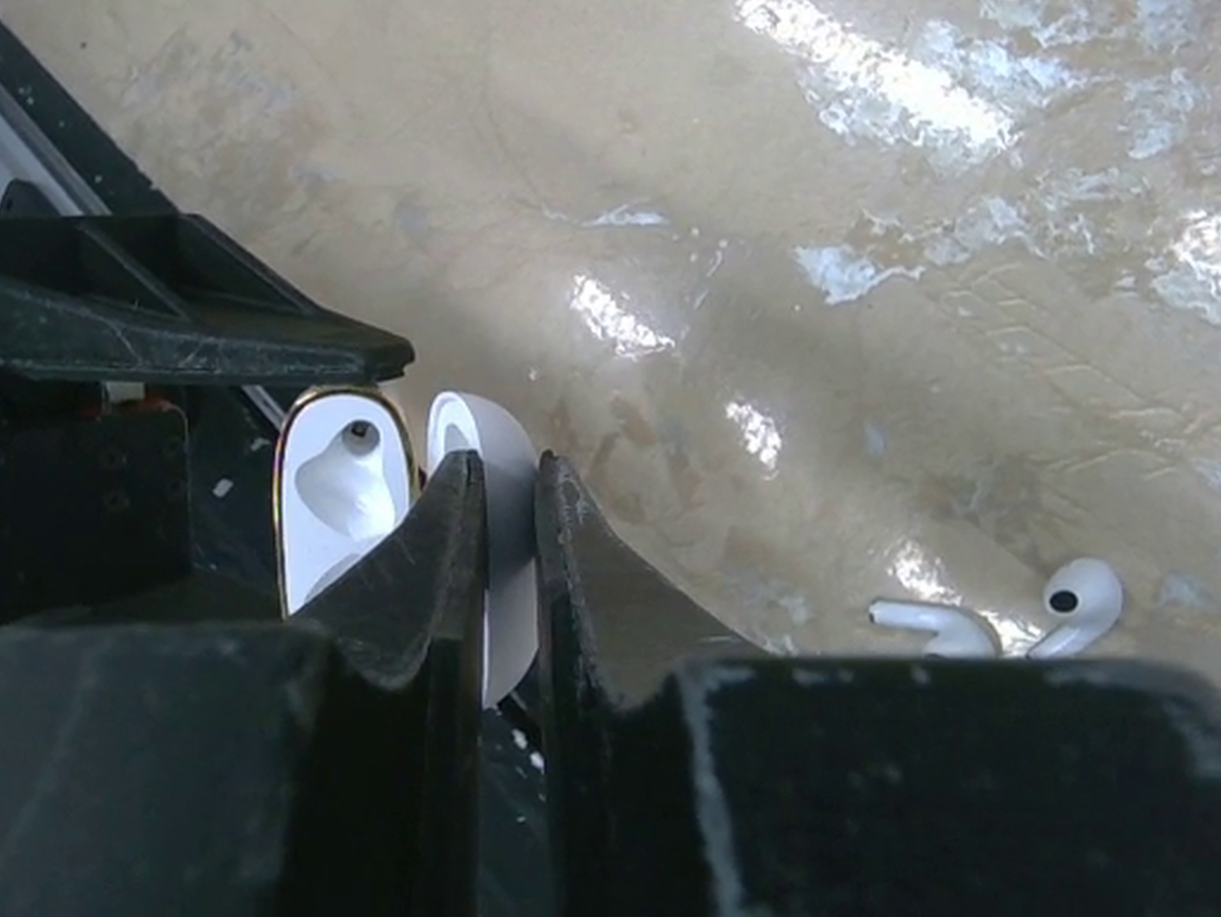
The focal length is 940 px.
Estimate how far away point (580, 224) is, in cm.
31.0
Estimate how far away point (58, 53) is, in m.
0.499
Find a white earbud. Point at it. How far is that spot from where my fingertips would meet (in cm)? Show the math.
Where the fingertips would meet: pixel (513, 473), depth ~ 14.9 cm
White earbud: pixel (1082, 595), depth ~ 21.1 cm
Ahead = object depth - fingertip depth = 21.1 - 14.9 = 6.2 cm
Right of the fingertips ~ 12.9 cm
Down from the fingertips ~ 3.5 cm
Total distance = sqrt(ahead**2 + right**2 + down**2) = sqrt(6.2**2 + 12.9**2 + 3.5**2) = 14.7 cm
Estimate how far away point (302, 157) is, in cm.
38.7
